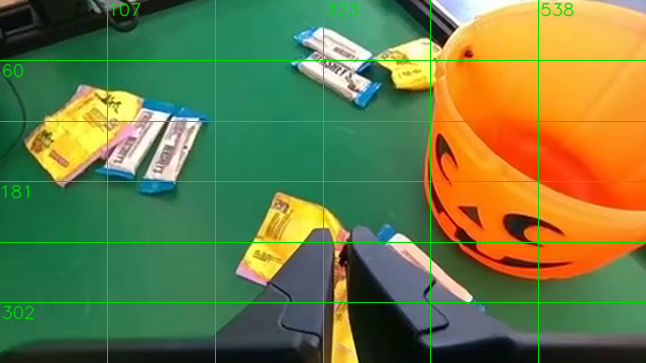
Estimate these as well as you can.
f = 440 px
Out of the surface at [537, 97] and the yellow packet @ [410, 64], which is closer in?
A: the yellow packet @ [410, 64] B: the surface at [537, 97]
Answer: B: the surface at [537, 97]
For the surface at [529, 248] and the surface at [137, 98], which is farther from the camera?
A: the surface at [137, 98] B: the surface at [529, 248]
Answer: A: the surface at [137, 98]
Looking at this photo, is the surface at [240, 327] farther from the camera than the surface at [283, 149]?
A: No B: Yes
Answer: A: No
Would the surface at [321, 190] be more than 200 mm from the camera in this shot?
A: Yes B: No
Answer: A: Yes
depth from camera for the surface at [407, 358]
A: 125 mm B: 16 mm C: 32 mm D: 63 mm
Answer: D: 63 mm
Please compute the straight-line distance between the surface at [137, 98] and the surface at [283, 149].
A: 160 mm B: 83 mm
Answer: A: 160 mm
